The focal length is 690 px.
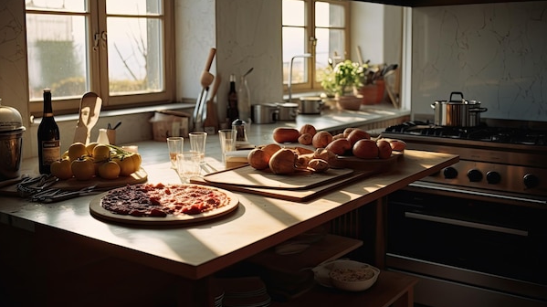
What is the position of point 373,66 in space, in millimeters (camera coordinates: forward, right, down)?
(5641, 822, -713)

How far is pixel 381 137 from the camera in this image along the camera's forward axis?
11.9 feet

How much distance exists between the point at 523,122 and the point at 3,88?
9.04 ft

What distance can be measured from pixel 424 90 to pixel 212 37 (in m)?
1.37

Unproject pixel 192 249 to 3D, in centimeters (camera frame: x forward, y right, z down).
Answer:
(167, -20, 23)

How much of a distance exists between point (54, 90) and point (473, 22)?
240 cm

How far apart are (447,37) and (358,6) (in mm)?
1720

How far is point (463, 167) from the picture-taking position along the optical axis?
11.3ft

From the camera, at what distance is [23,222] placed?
2003mm

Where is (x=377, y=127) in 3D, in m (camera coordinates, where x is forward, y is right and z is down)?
(4.67, 0.70, -0.18)

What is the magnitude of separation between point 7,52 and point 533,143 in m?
2.41

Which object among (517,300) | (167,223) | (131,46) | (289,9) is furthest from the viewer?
(289,9)

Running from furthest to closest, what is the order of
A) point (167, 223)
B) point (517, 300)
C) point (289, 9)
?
point (289, 9)
point (517, 300)
point (167, 223)

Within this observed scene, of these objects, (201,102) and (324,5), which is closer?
(201,102)

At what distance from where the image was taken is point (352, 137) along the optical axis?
279cm

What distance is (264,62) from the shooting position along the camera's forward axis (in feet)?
14.7

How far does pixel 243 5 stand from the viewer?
4206 mm

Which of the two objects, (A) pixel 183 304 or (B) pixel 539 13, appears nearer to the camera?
(A) pixel 183 304

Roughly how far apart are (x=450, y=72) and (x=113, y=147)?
2370 millimetres

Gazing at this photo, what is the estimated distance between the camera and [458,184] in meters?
3.46

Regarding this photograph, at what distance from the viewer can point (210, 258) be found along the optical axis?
1.60m

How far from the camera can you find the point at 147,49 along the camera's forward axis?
400cm
